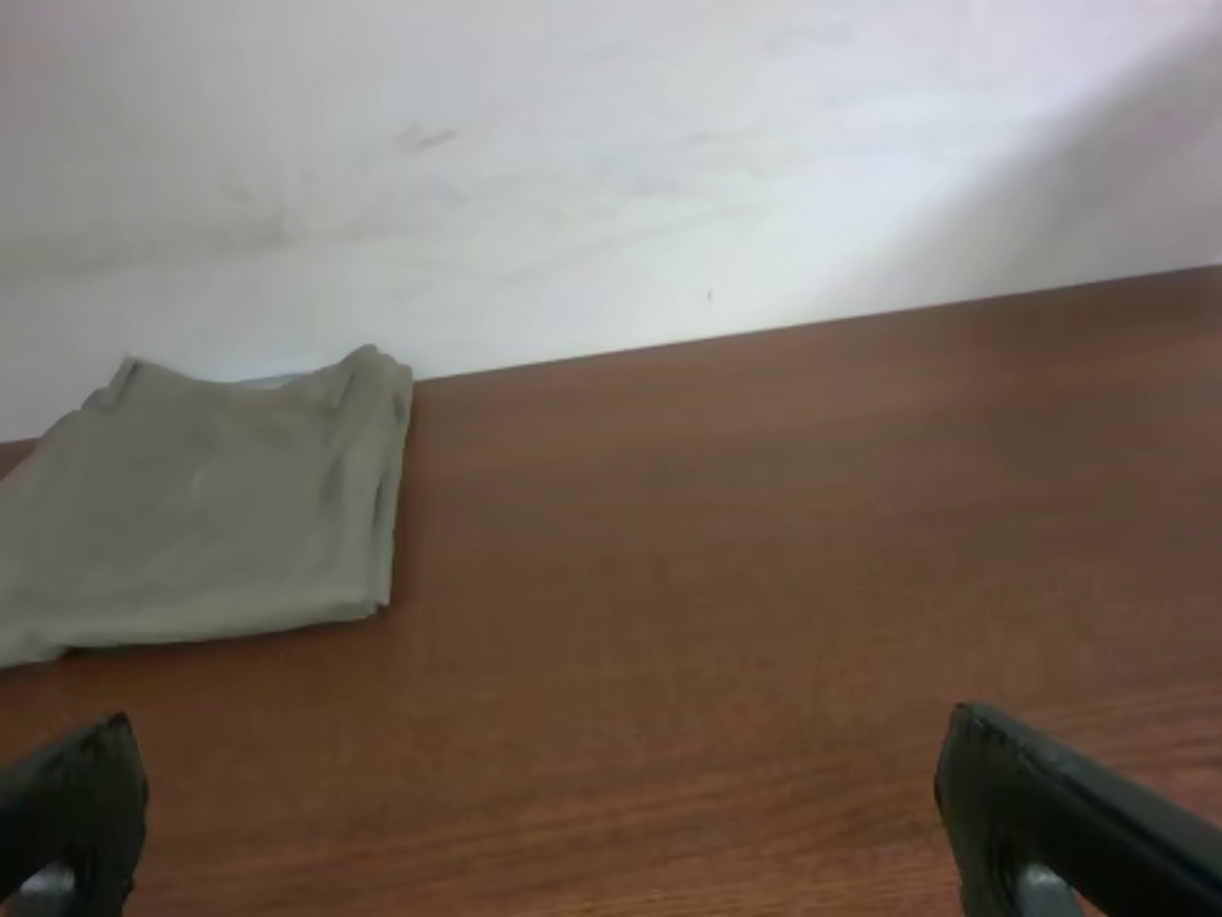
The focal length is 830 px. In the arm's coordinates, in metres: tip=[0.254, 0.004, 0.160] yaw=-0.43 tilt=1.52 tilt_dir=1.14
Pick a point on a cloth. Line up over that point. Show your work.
Cloth: pixel (184, 523)
Where the gripper would land: below the picture
Gap right in the picture ≈ -0.215 m
Gap up in the picture ≈ 0.305 m
Picture right, in the arm's axes = (cos(yaw), sin(yaw)) = (cos(-0.43), sin(-0.43)) = (0.909, -0.417)
Picture up, in the arm's axes = (-sin(yaw), cos(yaw)) = (0.417, 0.909)
Move = gap right × picture right + gap up × picture up = -0.215 × (0.909, -0.417) + 0.305 × (0.417, 0.909) = (-0.068, 0.367) m
Goal = tip + move = (0.254, 0.004) + (-0.068, 0.367) = (0.186, 0.371) m
Distance to move = √((-0.068)² + 0.367²) = 0.373 m
Lined up to begin with (within 0.02 m)? 0.373 ≥ 0.02, so no
